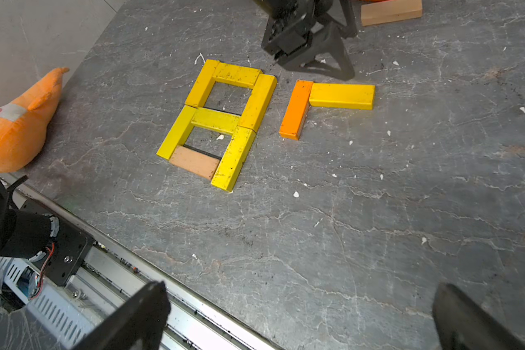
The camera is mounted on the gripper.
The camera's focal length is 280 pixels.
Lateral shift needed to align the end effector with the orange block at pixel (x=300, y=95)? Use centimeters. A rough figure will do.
Left by 1 centimeter
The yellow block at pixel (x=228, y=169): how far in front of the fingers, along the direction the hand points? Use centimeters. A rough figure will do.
Approximately 27 centimeters
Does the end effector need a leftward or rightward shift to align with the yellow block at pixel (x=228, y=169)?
Left
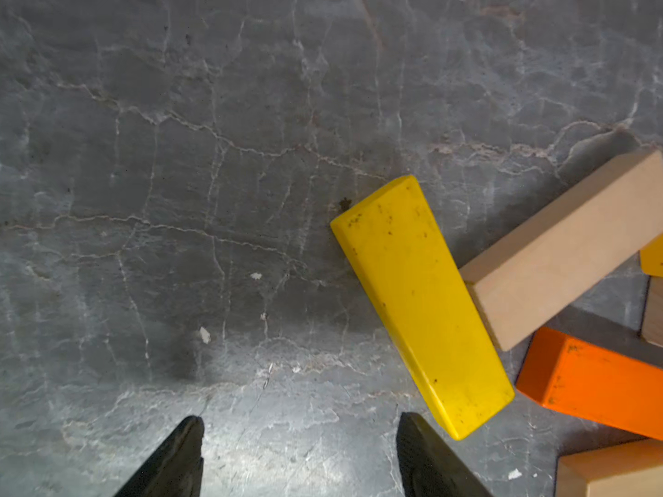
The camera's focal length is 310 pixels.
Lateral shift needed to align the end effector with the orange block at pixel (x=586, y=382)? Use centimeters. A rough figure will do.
Right by 12 centimeters
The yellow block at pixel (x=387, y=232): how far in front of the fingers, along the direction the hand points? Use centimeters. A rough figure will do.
Approximately 3 centimeters
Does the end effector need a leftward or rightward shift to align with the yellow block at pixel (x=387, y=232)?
Right
